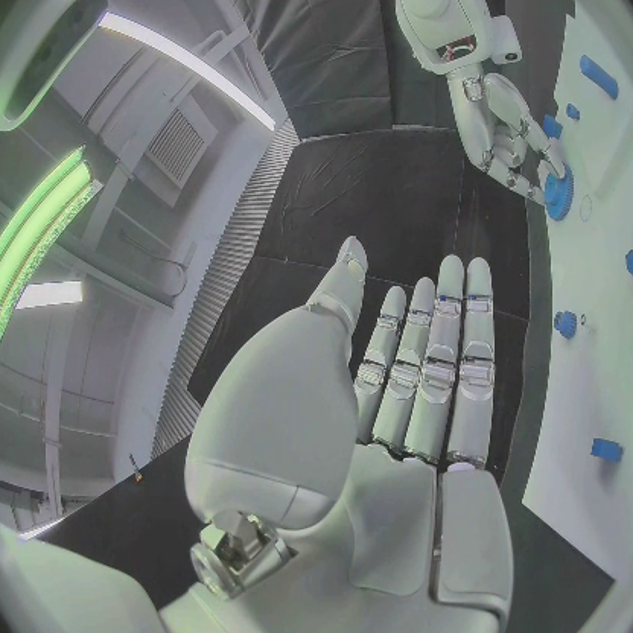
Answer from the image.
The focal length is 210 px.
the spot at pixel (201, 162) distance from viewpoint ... 1.8 m
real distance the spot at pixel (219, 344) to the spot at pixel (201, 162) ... 1.8 m
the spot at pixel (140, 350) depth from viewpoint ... 1.5 m
